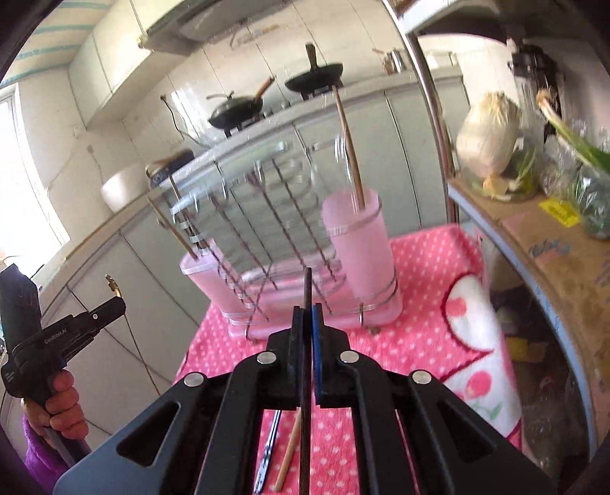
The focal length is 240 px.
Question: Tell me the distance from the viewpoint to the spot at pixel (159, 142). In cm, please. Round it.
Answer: approx. 140 centimeters

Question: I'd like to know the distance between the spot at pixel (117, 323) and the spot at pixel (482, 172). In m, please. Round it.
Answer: approx. 1.17 meters

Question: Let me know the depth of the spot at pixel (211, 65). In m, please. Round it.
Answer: approx. 1.09 meters

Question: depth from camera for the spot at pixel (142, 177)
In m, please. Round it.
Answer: approx. 1.11 meters

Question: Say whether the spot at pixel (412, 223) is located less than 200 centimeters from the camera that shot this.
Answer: yes

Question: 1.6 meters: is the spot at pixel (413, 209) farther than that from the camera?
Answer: no

